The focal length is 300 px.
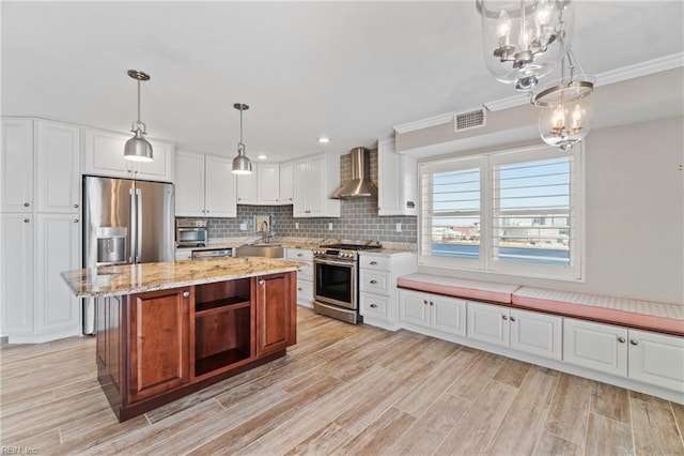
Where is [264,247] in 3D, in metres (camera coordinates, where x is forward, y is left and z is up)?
(5.04, 1.28, -0.33)

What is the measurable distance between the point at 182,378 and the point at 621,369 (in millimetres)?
3260

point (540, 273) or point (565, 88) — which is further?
point (540, 273)

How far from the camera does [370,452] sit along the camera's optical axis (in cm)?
171

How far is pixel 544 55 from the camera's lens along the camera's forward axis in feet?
4.18

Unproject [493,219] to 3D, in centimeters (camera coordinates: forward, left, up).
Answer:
(344, -171, 9)

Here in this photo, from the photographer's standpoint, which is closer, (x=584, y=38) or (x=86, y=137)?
(x=584, y=38)

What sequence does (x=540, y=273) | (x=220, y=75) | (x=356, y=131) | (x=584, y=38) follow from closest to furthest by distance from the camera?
(x=584, y=38)
(x=220, y=75)
(x=540, y=273)
(x=356, y=131)

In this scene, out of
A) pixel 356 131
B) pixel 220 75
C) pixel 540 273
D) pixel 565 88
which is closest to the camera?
pixel 565 88

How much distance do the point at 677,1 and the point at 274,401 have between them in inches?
131

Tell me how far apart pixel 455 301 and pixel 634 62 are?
2369 mm

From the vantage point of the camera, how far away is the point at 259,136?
3982mm

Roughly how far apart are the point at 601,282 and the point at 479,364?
1.36 metres

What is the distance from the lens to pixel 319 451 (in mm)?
1715

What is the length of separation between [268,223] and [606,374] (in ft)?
17.2

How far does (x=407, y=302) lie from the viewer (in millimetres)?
3590

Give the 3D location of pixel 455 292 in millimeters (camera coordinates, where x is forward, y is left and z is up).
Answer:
(3219, -1203, -683)

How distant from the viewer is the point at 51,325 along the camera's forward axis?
10.9ft

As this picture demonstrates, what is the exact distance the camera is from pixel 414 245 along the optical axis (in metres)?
4.11

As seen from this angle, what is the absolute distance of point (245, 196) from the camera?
5.45m

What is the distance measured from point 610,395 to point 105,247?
504 centimetres

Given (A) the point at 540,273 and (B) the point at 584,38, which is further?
(A) the point at 540,273

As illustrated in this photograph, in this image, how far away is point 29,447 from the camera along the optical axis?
1.72 m
